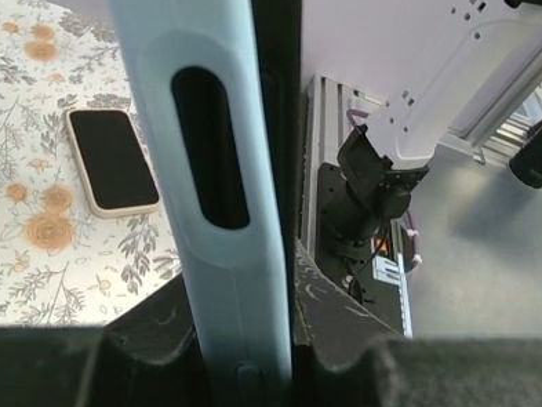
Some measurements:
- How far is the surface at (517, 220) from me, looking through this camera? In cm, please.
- 82.5 centimetres or so.
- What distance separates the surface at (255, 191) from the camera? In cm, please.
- Around 6.0 centimetres.
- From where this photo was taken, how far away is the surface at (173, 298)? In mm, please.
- Its depth is about 95 millimetres.
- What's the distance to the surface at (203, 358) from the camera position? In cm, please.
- Roughly 7.7 centimetres from the viewpoint.
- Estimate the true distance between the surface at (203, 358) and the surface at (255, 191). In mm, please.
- My estimate is 30 millimetres.
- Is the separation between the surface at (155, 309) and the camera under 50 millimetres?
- nope
